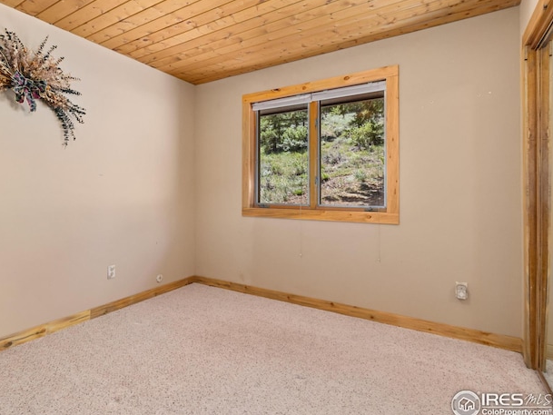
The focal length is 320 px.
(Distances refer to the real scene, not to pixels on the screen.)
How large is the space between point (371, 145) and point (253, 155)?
4.19 feet

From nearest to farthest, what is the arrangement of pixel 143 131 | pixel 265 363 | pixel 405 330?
pixel 265 363 → pixel 405 330 → pixel 143 131

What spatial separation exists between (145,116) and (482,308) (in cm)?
336

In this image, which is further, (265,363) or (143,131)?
(143,131)

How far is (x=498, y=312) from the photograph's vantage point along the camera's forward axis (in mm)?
2276

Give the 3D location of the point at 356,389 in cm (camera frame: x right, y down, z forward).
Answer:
(44, 101, 176)

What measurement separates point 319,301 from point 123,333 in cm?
168

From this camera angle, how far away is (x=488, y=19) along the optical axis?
2270mm

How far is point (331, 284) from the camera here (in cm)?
293

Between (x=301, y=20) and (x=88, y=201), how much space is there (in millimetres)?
2249

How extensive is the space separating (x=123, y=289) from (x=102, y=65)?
79.8 inches

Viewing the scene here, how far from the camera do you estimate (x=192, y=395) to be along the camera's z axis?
1.69 meters

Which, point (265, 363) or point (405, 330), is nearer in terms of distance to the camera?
point (265, 363)

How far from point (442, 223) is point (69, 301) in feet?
9.92

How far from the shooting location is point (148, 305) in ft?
9.94

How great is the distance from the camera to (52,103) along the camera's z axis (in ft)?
7.80

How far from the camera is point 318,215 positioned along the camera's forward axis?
3.00 metres

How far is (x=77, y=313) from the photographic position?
8.53 feet

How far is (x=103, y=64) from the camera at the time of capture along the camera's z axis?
2773 millimetres

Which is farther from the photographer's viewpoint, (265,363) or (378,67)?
(378,67)

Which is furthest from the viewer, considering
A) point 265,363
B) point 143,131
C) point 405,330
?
point 143,131

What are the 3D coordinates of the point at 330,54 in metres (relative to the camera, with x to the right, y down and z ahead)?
(0.49, -1.39, 2.91)

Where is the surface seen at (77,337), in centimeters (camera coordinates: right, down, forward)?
(-149, 97, 235)
